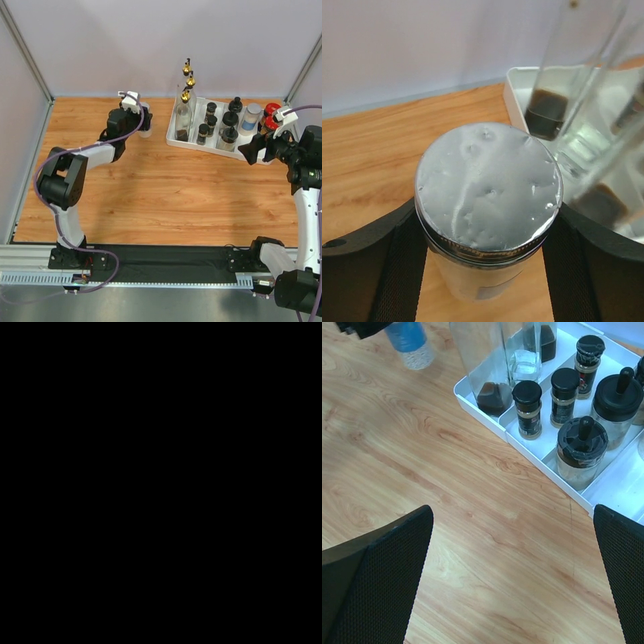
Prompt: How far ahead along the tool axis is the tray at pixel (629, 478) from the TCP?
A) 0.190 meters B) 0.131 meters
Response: A

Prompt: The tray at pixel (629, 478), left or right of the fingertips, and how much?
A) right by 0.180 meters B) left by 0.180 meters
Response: A

